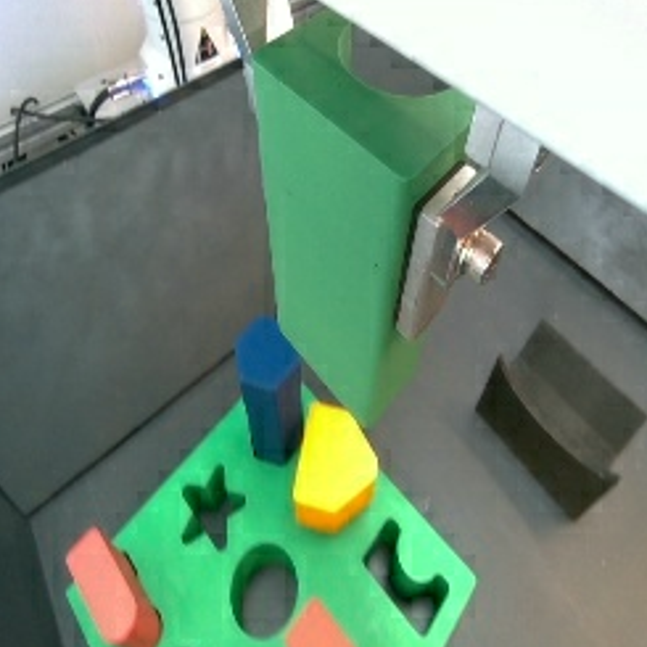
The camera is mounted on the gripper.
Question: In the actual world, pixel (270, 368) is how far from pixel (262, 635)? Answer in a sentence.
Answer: The vector from pixel (270, 368) to pixel (262, 635) has a length of 180 millimeters.

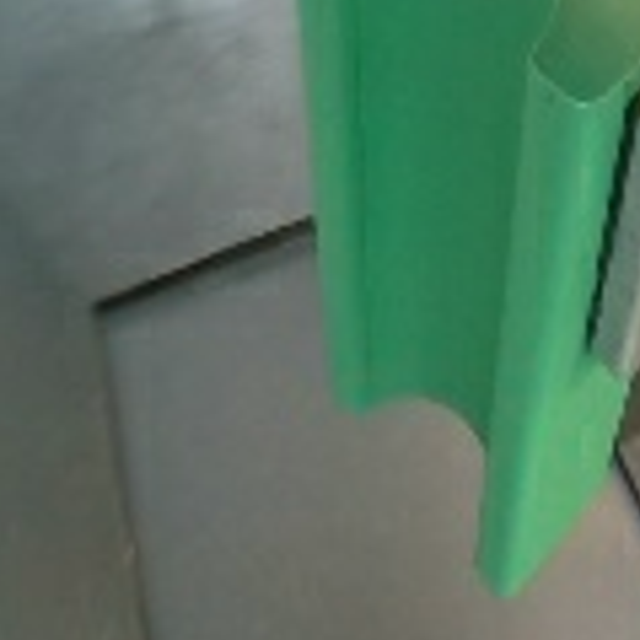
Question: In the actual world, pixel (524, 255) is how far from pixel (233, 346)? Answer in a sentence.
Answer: The vector from pixel (524, 255) to pixel (233, 346) has a length of 297 millimeters.

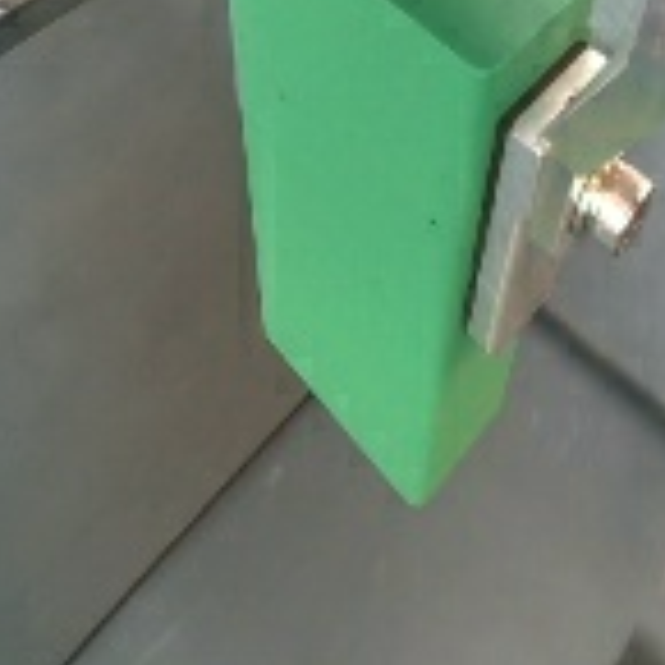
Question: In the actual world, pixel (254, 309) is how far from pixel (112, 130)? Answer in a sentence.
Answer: The vector from pixel (254, 309) to pixel (112, 130) has a length of 109 millimeters.

